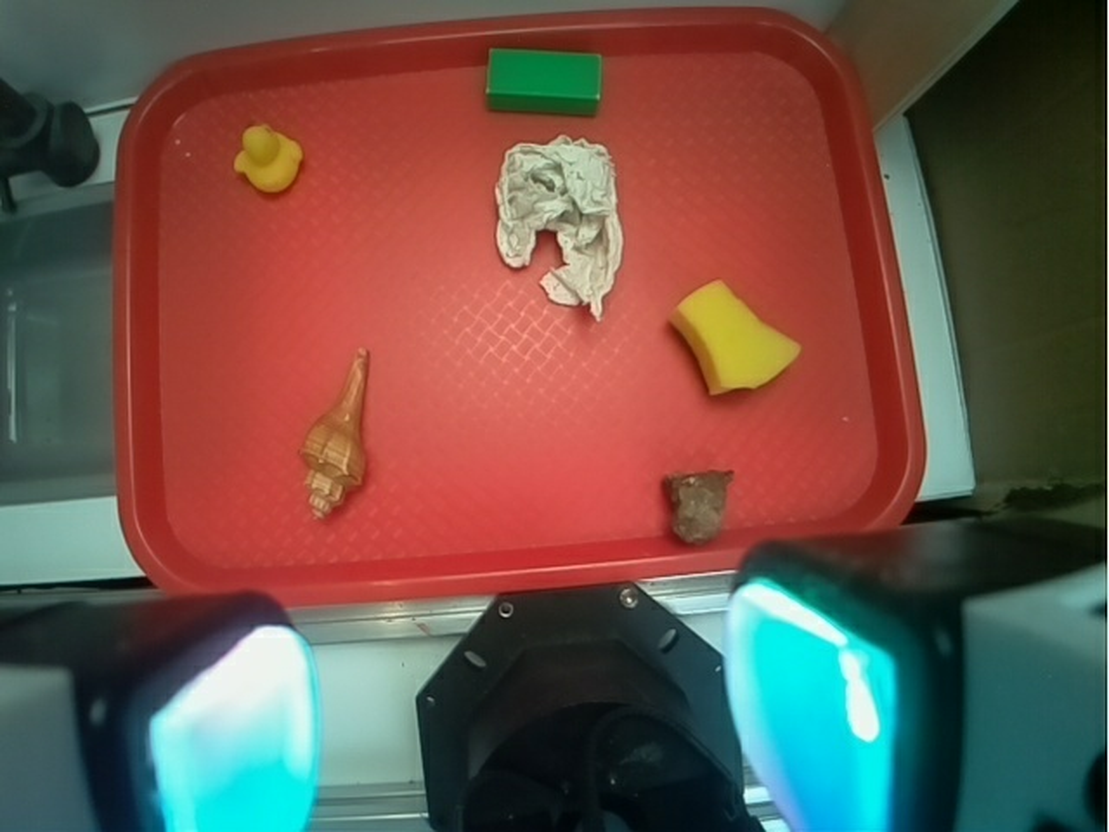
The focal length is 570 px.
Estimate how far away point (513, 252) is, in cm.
31.0
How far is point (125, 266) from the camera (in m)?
0.297
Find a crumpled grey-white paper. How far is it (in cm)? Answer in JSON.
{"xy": [558, 217], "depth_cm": 30.9}
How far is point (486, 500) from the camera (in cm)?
30.3
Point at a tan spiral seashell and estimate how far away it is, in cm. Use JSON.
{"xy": [337, 442], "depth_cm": 28.8}
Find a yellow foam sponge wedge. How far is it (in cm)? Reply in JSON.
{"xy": [730, 340], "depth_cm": 29.6}
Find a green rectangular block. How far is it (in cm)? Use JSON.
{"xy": [543, 78], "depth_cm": 31.0}
